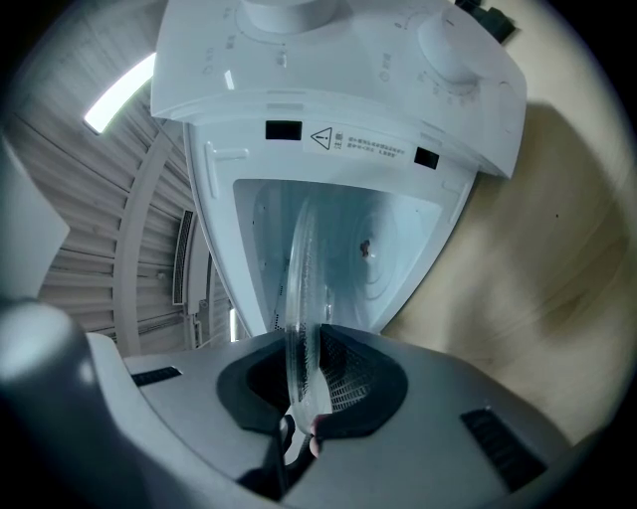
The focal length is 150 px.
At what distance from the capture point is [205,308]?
7.969 ft

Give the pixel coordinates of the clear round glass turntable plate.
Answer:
(301, 288)

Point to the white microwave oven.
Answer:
(338,99)

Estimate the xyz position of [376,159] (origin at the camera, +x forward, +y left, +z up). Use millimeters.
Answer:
(89, -41, 64)

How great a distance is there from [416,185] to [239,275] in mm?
183

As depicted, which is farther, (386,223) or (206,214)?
(386,223)

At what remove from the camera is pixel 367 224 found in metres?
0.29

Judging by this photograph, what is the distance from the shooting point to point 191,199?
2.19 meters

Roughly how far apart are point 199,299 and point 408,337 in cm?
300.0

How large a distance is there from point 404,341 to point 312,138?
0.29 m

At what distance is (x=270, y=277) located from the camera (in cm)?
32.5

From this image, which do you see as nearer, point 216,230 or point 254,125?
point 254,125

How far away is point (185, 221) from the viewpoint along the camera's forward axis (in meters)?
1.83

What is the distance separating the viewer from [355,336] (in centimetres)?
8.4

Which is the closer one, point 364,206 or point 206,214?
point 206,214

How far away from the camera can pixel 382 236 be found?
9.48 inches

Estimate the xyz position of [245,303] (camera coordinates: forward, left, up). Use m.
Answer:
(0.175, 0.090, -0.065)

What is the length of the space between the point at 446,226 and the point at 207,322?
3538 millimetres

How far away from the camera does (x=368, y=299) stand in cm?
27.6
